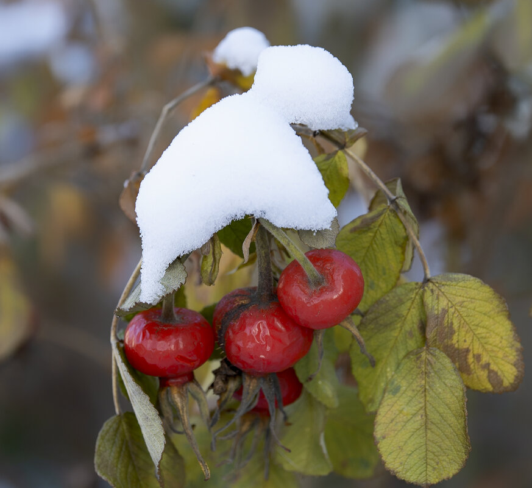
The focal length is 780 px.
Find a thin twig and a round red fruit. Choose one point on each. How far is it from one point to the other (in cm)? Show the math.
Thin twig: pixel (114, 337), depth ~ 21.7 cm
Round red fruit: pixel (265, 339), depth ~ 20.8 cm
Gap across the image ~ 4.2 cm
Depth gap = 21.7 - 20.8 = 0.9 cm
Straight-line distance = sqrt(gap across the image**2 + depth gap**2) = sqrt(4.2**2 + 0.9**2) = 4.3 cm
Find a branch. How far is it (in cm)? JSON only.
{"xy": [390, 201], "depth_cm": 22.9}
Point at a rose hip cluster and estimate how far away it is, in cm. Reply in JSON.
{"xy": [244, 340], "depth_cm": 20.9}
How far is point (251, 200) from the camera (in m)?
0.20
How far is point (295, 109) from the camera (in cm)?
21.4
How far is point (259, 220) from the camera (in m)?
0.20
